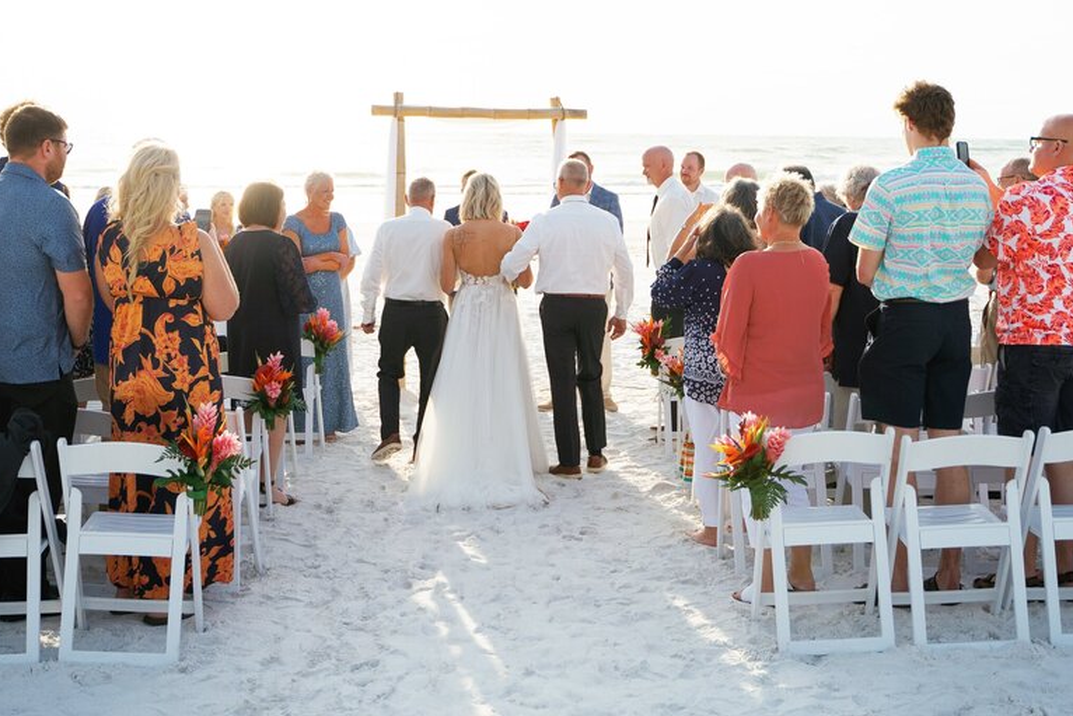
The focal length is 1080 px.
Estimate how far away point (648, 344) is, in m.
6.871
